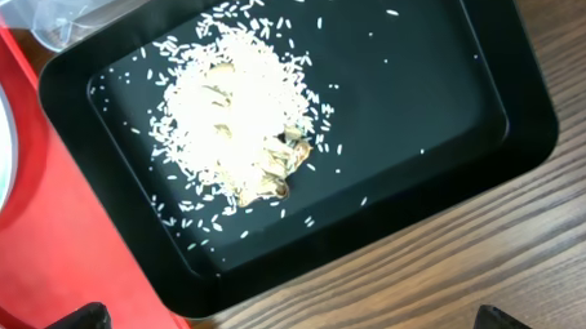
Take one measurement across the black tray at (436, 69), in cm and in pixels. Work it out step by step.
Physical span ≈ 27.0 cm
Opposite edges: (95, 191), (513, 1)
Apparent span = sqrt((513 - 95)^2 + (191 - 1)^2) = 459 px
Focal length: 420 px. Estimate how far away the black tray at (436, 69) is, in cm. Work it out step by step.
Depth = focal length * physical span / apparent span = 420 * 27.0 / 459 = 24.7 cm
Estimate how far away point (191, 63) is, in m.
0.275
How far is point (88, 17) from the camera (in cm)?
27.0
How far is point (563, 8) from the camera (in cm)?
26.5
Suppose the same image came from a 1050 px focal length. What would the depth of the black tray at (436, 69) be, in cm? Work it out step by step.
Depth = focal length * physical span / apparent span = 1050 * 27.0 / 459 = 61.8 cm
